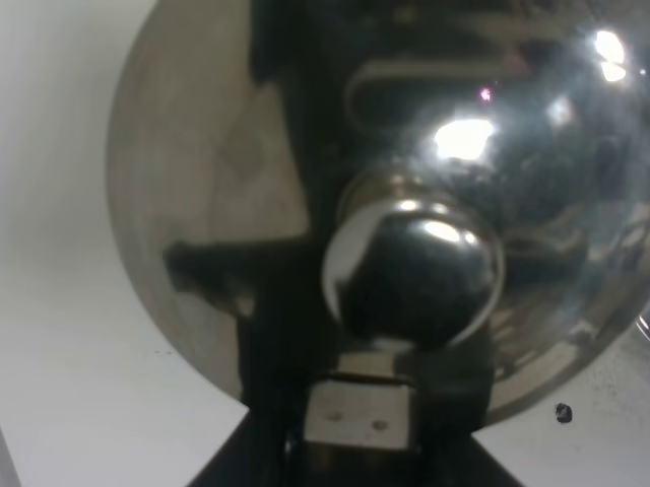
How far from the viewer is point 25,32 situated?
25.6 cm

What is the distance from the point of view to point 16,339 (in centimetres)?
31.3

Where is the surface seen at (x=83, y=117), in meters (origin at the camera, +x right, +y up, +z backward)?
(-0.100, 0.051, -0.261)

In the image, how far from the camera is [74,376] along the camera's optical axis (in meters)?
0.313

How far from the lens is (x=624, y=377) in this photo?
0.239 meters

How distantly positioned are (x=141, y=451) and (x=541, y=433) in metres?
0.194

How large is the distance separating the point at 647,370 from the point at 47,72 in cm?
26.6

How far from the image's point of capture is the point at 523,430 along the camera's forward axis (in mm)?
258

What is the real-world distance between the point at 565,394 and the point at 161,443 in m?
0.192

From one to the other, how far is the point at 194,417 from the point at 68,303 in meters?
0.081

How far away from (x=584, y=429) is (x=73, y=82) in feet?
0.825

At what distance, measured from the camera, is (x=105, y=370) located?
1.007ft

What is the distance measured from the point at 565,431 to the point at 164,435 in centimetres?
18.7

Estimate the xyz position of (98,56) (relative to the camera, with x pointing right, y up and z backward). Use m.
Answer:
(-0.090, 0.074, -0.250)

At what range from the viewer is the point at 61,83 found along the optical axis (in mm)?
258

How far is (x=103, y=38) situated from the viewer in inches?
9.69

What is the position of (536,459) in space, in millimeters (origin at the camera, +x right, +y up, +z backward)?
(89, -92, -261)

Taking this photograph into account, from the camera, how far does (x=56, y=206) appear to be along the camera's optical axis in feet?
0.918
